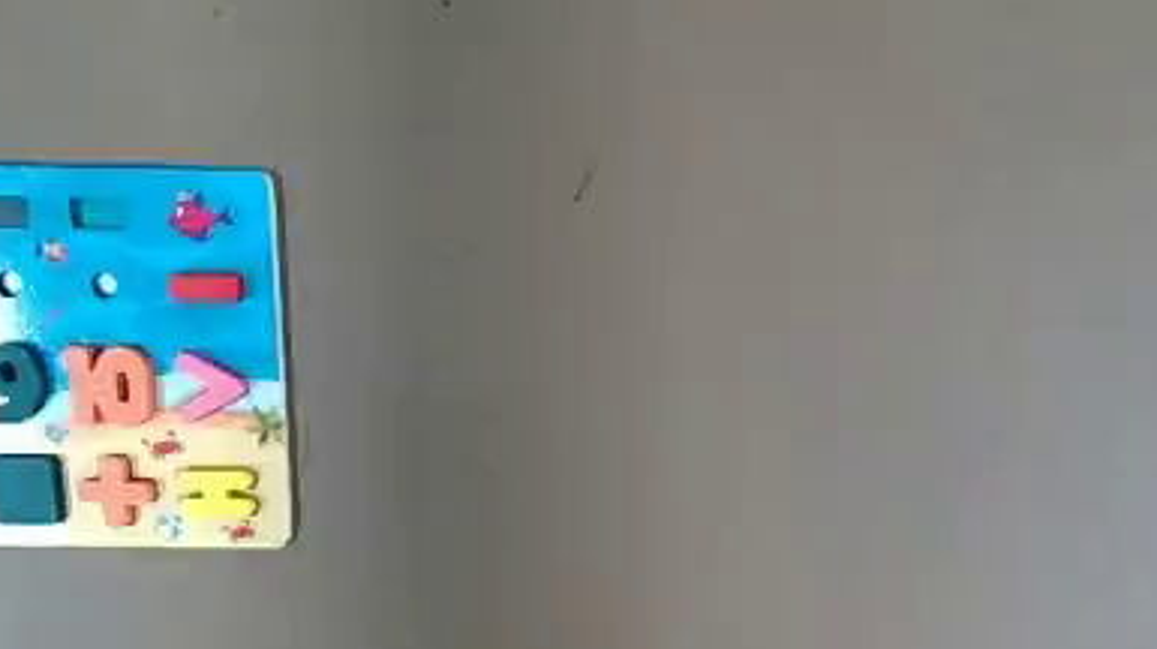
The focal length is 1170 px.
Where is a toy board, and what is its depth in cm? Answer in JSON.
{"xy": [28, 356], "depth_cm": 54.0}
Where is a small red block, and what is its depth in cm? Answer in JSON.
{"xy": [190, 283], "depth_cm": 53.5}
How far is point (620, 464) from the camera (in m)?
0.557
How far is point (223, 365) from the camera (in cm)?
54.3
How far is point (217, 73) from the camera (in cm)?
52.0
